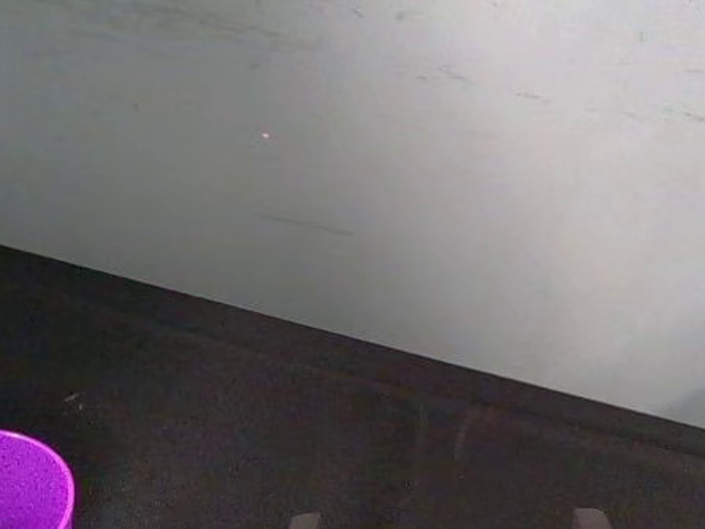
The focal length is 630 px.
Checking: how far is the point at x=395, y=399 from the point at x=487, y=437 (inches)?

Approximately 2 inches

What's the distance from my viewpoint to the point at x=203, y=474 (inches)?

Approximately 11 inches

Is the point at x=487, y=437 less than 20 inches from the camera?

Yep

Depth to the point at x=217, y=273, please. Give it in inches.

Approximately 31 inches

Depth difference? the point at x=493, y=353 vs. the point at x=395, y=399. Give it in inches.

Approximately 14 inches

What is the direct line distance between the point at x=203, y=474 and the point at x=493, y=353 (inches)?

Approximately 19 inches

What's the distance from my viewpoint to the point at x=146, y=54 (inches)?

Approximately 28 inches

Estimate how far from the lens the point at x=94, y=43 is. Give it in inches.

Approximately 28 inches

